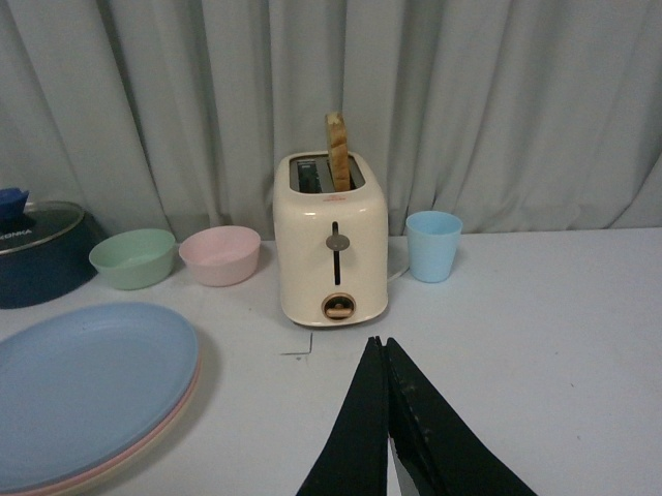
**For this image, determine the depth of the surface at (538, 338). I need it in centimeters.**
48.8

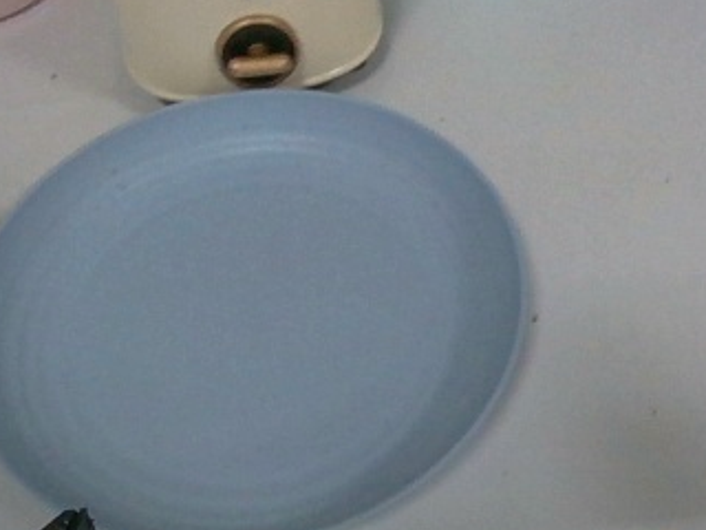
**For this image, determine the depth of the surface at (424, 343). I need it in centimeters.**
35.3

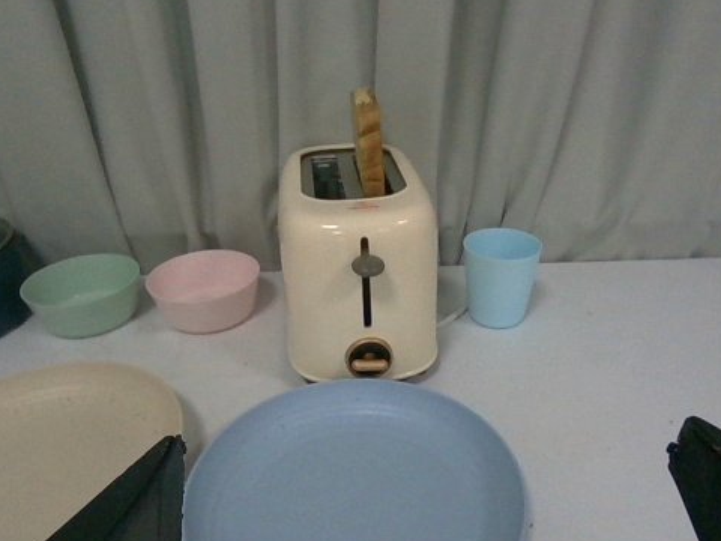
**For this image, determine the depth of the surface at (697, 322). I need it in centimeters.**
61.7

